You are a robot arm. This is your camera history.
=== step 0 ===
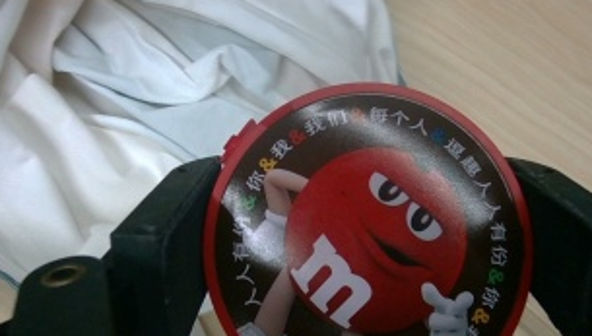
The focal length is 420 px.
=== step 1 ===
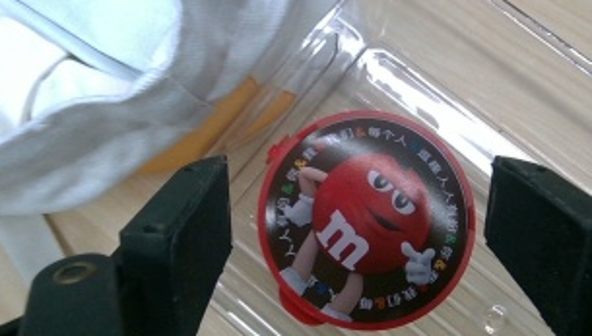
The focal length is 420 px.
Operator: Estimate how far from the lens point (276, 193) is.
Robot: About 12.5 cm from the camera.
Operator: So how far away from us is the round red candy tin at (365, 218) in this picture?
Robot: Its depth is about 12.0 cm.
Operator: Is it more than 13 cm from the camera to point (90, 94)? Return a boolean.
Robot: true
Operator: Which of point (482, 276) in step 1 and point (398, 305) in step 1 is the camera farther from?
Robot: Point (482, 276) in step 1 is further away.
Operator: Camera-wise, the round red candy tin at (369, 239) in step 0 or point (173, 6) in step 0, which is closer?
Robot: Going with the round red candy tin at (369, 239) in step 0.
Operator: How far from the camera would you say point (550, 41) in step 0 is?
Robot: Point (550, 41) in step 0 sits about 32.6 cm away.
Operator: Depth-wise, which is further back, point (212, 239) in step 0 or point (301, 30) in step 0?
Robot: Point (301, 30) in step 0 is the farther one.
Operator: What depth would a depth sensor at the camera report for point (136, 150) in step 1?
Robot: Close to 12.8 cm.
